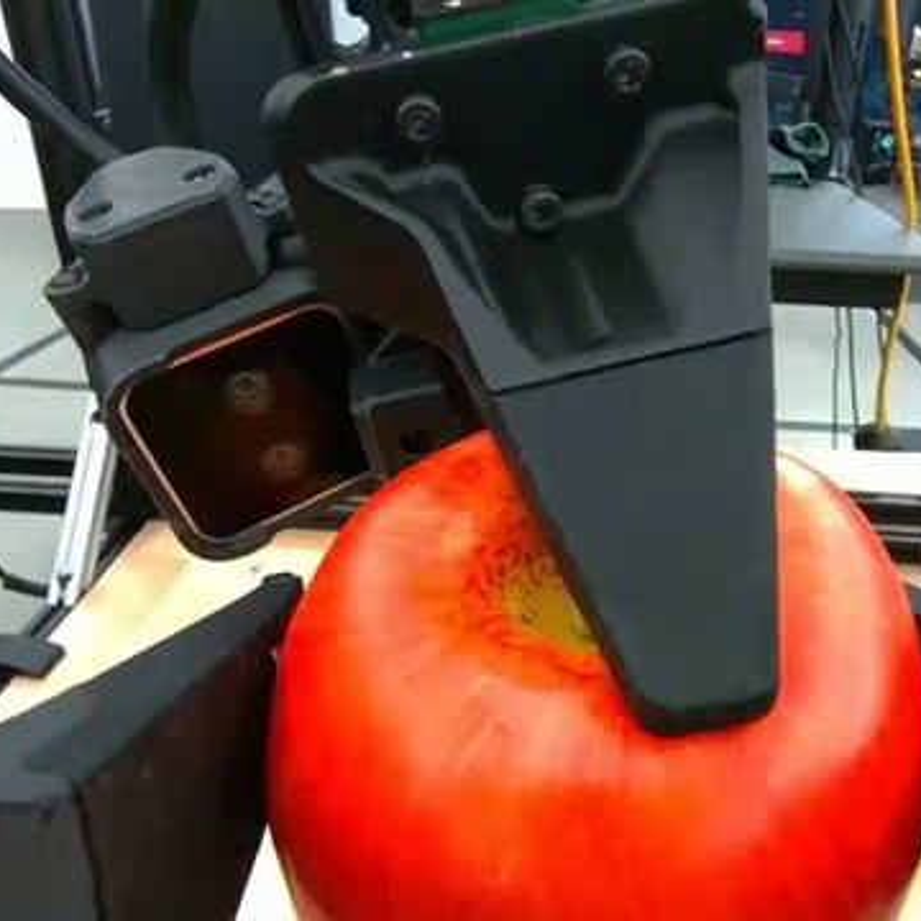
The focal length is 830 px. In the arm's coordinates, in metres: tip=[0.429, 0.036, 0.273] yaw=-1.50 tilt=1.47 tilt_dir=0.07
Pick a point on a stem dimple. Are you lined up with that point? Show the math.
Stem dimple: pixel (520, 607)
Going straight down, the gripper lands at: (594, 607)
Error right in the image ≈ -0.010 m
Error up in the image ≈ -0.022 m
Image right, in the arm's axes = (cos(yaw), sin(yaw)) = (cos(-1.50), sin(-1.50)) = (0.071, -0.997)
Image up, in the arm's axes = (-sin(yaw), cos(yaw)) = (0.997, 0.071)
Move = error right × image right + error up × image up = -0.010 × (0.071, -0.997) + (-0.022) × (0.997, 0.071) = (-0.023, 0.008) m
Target = tip + move = (0.429, 0.036) + (-0.023, 0.008) = (0.406, 0.044) m
Distance to move = √((-0.023)² + 0.008²) = 0.024 m
Lined up (within 0.02 m)? 0.024 ≥ 0.02, so no
